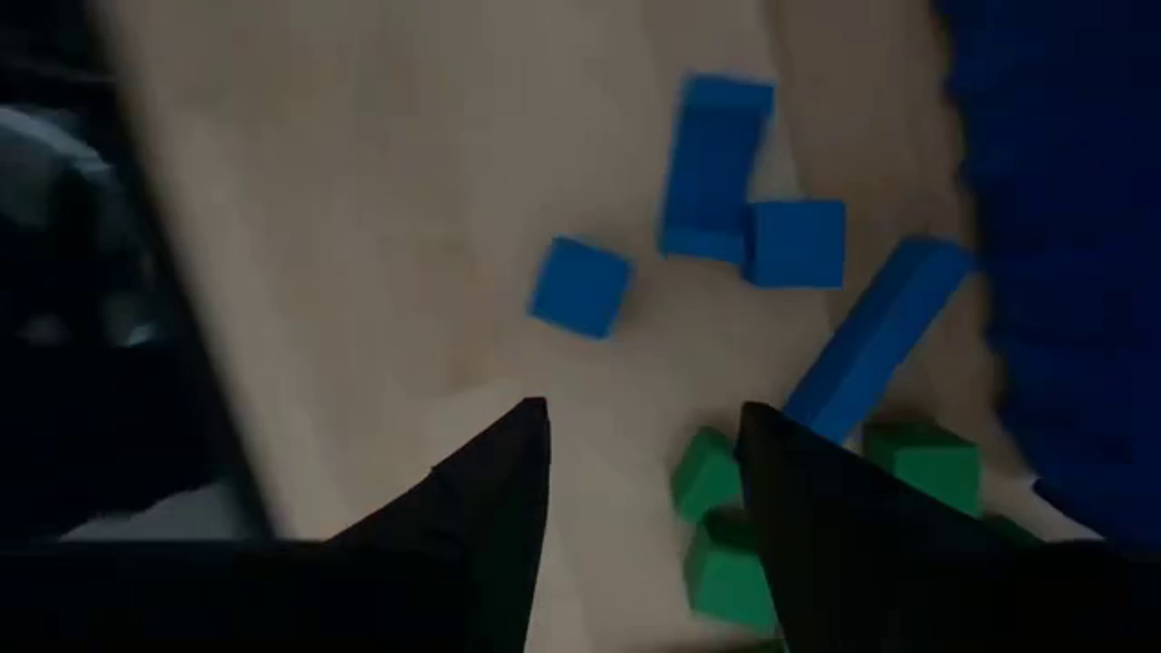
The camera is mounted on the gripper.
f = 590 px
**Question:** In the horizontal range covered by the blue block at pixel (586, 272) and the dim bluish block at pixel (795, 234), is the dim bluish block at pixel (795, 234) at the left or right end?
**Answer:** Right

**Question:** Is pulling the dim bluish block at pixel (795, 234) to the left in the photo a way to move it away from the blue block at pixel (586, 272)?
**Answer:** No

